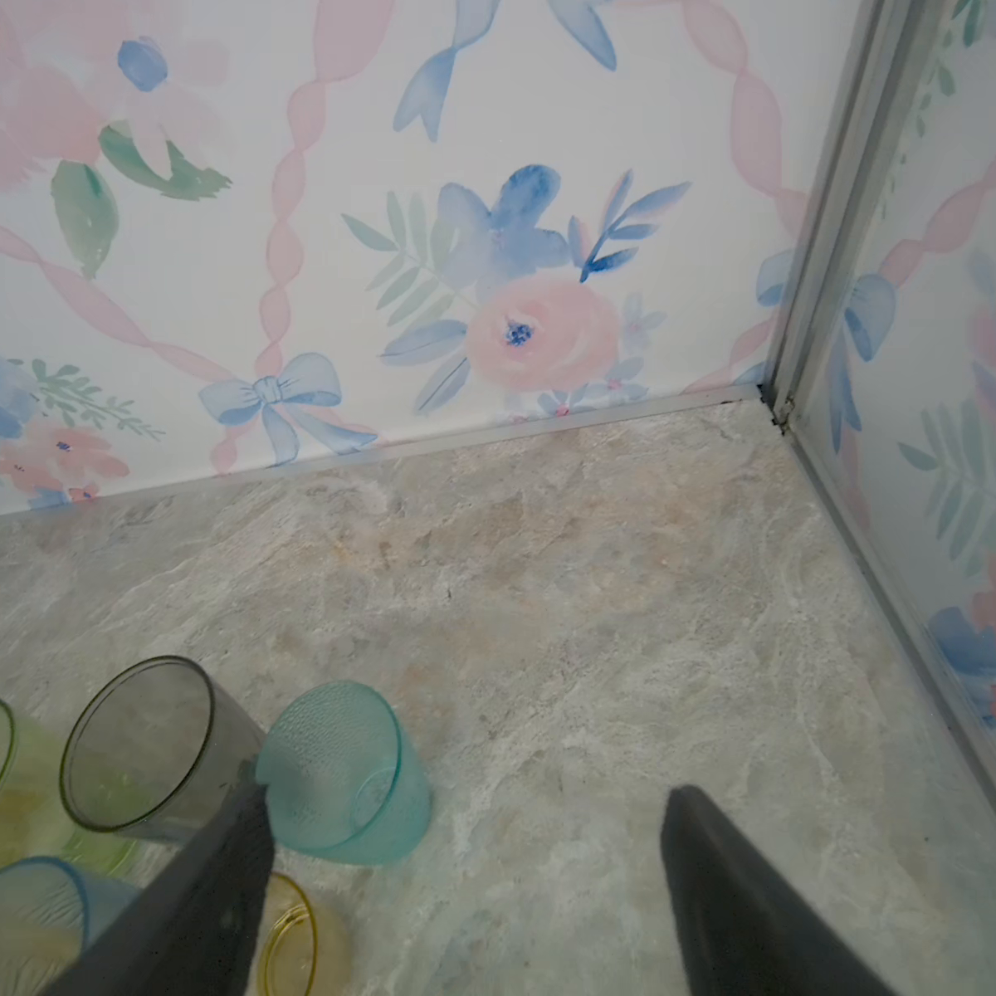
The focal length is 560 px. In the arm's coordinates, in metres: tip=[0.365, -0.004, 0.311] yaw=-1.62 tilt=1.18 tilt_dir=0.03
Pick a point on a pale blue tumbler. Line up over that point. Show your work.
Pale blue tumbler: at (358, 786)
Going straight down, the gripper lands at: (575, 956)
Offset right in the image ~ -0.103 m
Offset up in the image ~ 0.060 m
Image right, in the arm's axes = (cos(yaw), sin(yaw)) = (cos(-1.62), sin(-1.62)) = (-0.049, -0.999)
Image up, in the arm's axes = (-sin(yaw), cos(yaw)) = (0.999, -0.049)
Move = offset right * image right + offset up * image up = -0.103 * (-0.049, -0.999) + 0.060 * (0.999, -0.049) = (0.065, 0.100) m
Target = tip + move = (0.365, -0.004) + (0.065, 0.100) = (0.430, 0.096) m
Distance to move = sqrt(0.065**2 + 0.100**2) = 0.119 m
Lined up already (within 0.02 m)? 0.119 >= 0.02, so no
